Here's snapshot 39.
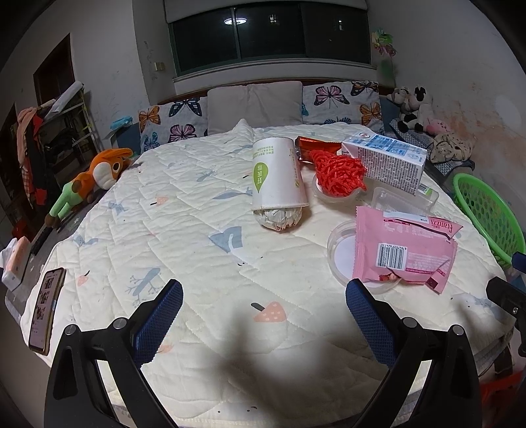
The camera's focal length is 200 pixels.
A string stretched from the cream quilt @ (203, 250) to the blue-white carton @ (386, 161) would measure 24.1 centimeters.
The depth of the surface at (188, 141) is 58.9 centimeters.
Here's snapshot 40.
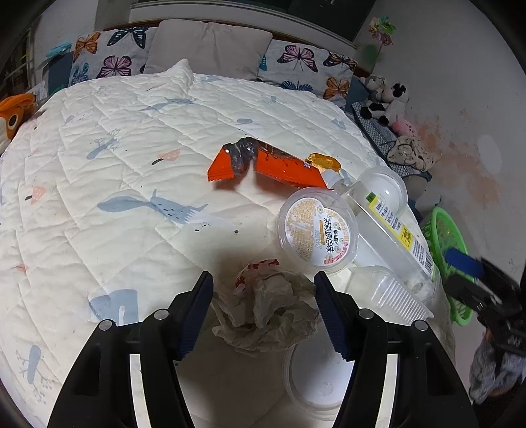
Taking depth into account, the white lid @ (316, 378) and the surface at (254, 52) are 112.7 centimeters apart.
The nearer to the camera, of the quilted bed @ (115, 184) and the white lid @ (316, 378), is the white lid.
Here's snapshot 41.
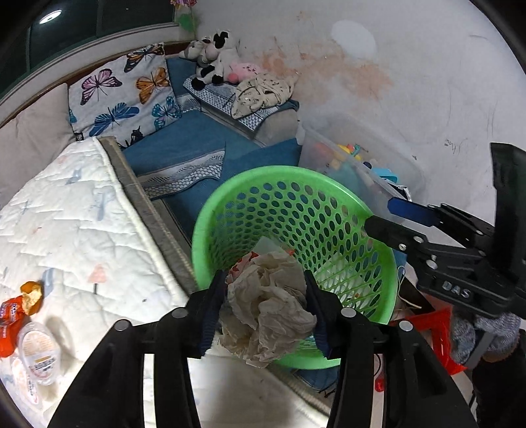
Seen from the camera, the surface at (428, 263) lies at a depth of 8.8 centimeters.
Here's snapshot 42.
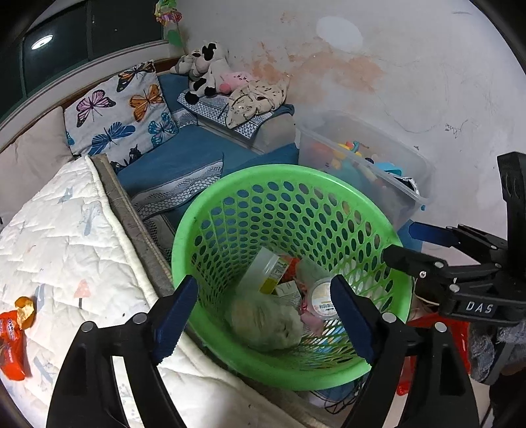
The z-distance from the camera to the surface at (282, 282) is 36.2 centimeters.
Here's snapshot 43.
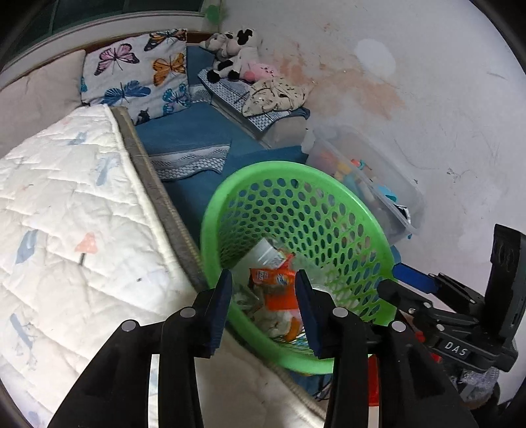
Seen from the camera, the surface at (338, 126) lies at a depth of 66.6 centimeters.
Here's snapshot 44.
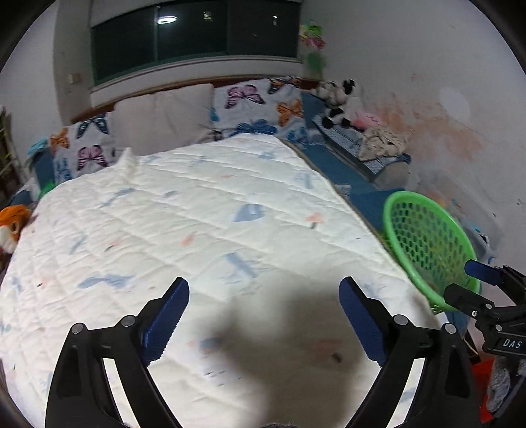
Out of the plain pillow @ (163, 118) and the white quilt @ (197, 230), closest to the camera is the white quilt.
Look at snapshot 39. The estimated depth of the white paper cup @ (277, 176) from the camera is 21.8 centimeters.
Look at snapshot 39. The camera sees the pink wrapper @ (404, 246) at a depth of 15.5 centimeters.
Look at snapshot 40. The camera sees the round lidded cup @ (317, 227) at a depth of 15.4 centimeters.
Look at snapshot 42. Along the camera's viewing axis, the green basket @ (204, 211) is 21.9 centimeters out.
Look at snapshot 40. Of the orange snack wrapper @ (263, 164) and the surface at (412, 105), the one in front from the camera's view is the orange snack wrapper @ (263, 164).
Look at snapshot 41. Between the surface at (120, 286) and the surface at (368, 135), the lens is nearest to the surface at (120, 286).
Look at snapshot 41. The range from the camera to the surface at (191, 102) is 100.3 centimeters.
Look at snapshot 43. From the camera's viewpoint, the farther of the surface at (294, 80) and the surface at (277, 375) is the surface at (294, 80).
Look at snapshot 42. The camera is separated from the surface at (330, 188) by 27.8 centimeters.
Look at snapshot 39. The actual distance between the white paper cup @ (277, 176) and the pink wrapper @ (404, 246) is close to 15.1 centimeters.
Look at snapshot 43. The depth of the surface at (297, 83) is 80.8 centimeters.
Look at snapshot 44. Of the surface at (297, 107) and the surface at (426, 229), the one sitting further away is the surface at (297, 107).
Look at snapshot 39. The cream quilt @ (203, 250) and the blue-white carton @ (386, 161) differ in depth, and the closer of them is the blue-white carton.
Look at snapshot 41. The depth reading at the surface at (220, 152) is 77.8 centimeters.
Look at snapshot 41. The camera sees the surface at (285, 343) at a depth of 8.7 centimeters.
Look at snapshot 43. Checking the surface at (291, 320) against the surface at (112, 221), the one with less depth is the surface at (112, 221).
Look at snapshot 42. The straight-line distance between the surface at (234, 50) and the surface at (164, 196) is 89.3 centimeters.
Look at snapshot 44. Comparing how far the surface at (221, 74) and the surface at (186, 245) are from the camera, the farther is the surface at (221, 74).
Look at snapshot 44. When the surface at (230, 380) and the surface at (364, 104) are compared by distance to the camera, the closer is the surface at (230, 380).
